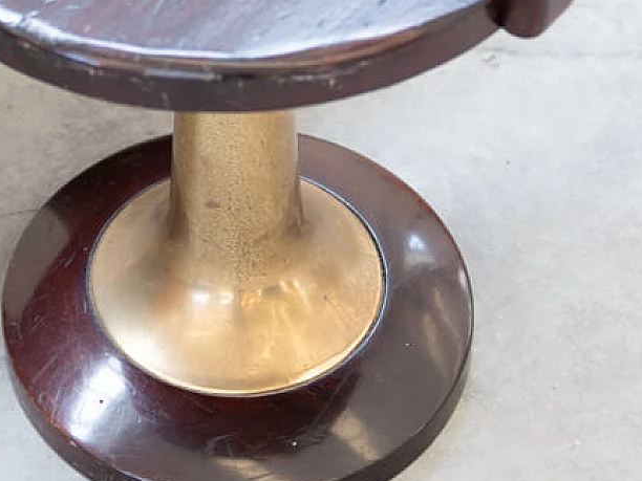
Can you tell how far the chair base foot ring at (238, 430) is from the camera?
A. 4 ft
B. 7 ft
C. 14 ft
=> B
Tell me the distance from the viewpoint to the surface at (90, 442).
A. 17 ft
B. 11 ft
C. 7 ft
D. 27 ft
=> C
how far away is the surface at (309, 66) from the camera in this shot
A. 12 ft
B. 6 ft
=> B
what depth is the surface at (443, 168) at
A. 12 ft
B. 19 ft
C. 8 ft
D. 29 ft
=> C
What is the depth value of the surface at (510, 274)?
A. 15 ft
B. 8 ft
=> B
I need the actual distance from the surface at (443, 168) to the surface at (309, 66), not the on-screen one.
A. 8 ft
B. 4 ft
C. 2 ft
=> C
